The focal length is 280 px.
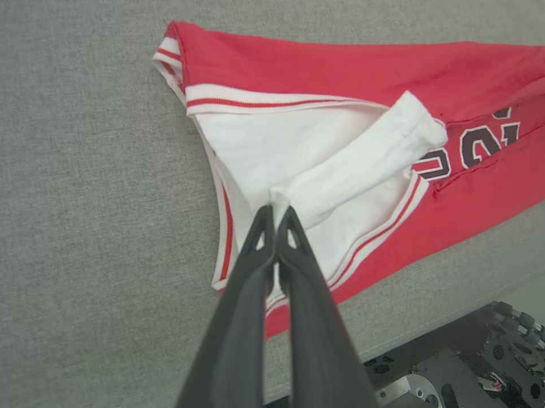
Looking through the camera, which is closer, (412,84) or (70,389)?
(70,389)

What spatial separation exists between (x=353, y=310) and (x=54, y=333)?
0.587 ft

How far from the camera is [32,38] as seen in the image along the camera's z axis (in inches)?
6.04

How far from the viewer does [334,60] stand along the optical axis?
0.193 meters

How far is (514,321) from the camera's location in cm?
41.2

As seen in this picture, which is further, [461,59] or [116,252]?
[461,59]

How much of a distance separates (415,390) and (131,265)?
40.4 cm

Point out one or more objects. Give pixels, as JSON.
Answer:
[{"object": "white sleeve", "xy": [357, 164]}]

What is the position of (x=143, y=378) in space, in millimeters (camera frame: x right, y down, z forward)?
(-72, 98, 153)

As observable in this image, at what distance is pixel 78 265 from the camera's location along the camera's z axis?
0.146m

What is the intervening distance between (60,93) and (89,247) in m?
0.092

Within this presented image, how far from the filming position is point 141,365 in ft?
0.501

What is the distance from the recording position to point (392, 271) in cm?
20.1

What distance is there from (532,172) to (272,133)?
25.5 cm

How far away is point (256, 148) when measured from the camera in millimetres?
155

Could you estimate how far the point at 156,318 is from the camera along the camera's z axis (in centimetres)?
15.6

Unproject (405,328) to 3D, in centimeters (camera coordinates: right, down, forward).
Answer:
(9.8, 9.2, 20.6)

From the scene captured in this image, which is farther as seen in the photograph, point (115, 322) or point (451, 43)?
point (451, 43)
